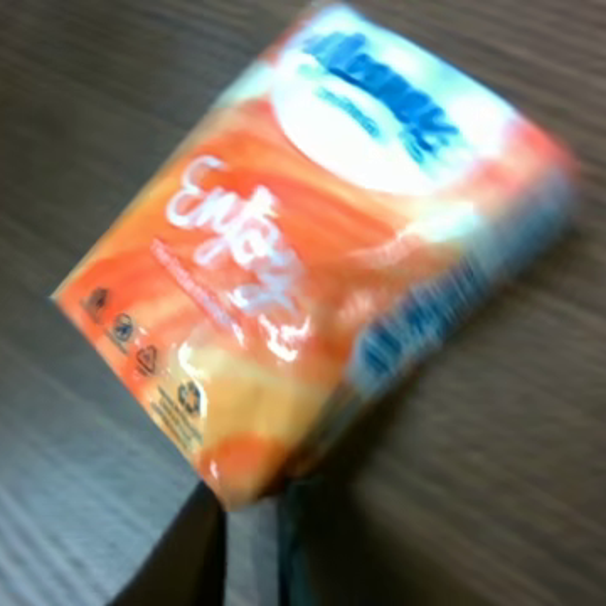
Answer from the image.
(1) Does the orange Kleenex tissue pack at (361, 192) fit in 50 mm of space side to side? Return a boolean.
Solution: False
(2) Depth reading at the orange Kleenex tissue pack at (361, 192)? No need to be exact.
Solution: Approximately 79 mm.
